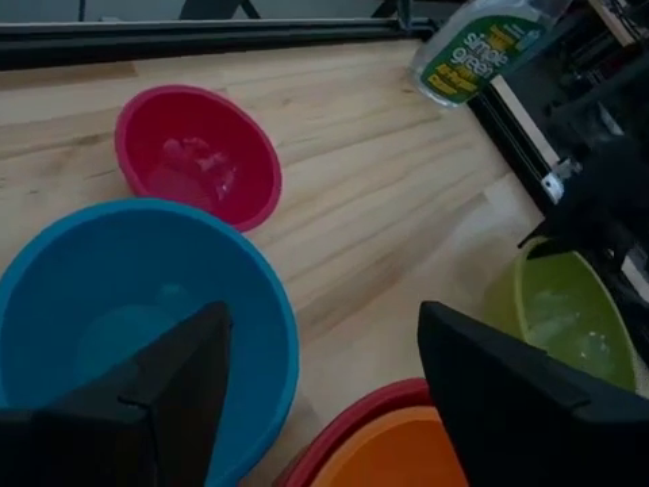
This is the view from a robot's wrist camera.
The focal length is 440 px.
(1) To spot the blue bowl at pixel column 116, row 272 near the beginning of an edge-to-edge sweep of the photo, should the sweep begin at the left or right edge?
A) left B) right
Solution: A)
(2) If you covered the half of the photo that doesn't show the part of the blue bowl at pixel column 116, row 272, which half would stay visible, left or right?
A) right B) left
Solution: B)
